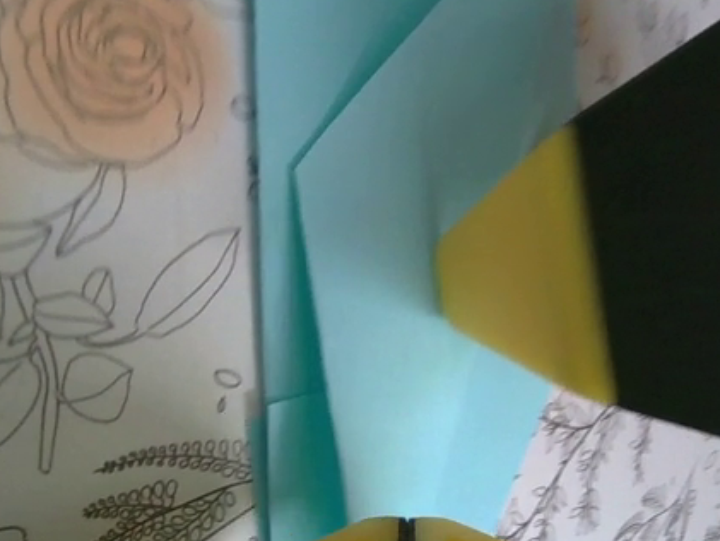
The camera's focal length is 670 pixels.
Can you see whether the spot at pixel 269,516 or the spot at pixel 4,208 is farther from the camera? The spot at pixel 269,516
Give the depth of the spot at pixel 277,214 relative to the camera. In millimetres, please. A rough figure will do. 106 mm
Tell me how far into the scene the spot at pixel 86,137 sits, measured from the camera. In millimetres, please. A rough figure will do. 87 mm
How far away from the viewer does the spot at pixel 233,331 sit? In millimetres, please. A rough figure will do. 101 mm
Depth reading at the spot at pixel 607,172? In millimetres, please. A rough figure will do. 80 mm
